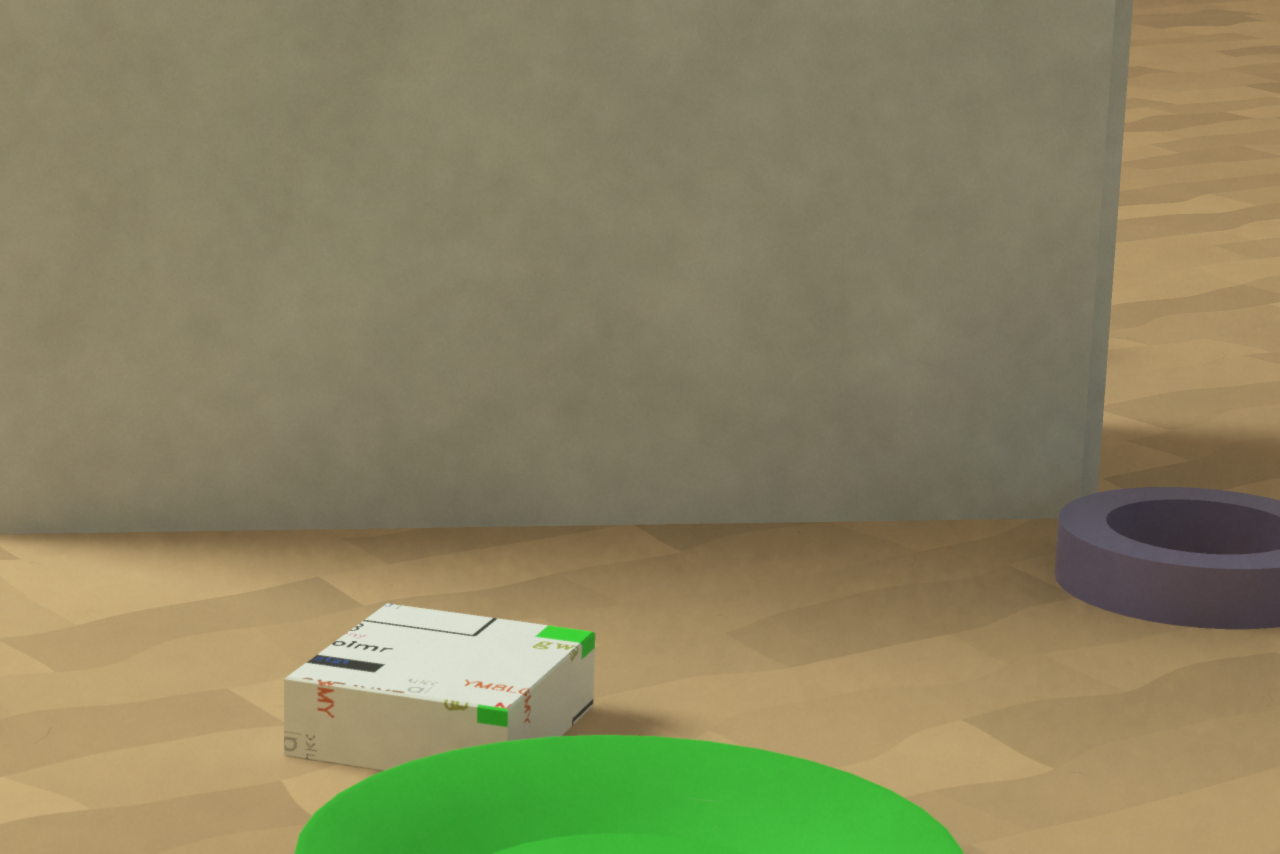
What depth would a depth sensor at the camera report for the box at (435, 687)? About 3.3 ft
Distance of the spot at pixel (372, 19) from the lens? About 4.0 ft
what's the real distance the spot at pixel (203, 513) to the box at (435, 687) About 0.9 ft
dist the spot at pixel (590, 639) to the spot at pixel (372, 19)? About 1.0 ft
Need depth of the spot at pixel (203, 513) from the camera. About 4.1 ft
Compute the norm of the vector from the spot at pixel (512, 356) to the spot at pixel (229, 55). About 0.5 ft
